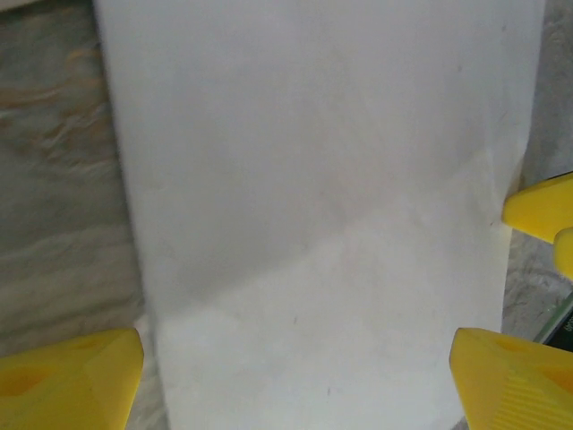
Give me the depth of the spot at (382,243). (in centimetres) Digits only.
14.7
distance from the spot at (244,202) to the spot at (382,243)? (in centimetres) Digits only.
6.8
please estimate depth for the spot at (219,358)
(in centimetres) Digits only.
11.3
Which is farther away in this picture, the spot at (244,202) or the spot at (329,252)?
spot at (329,252)
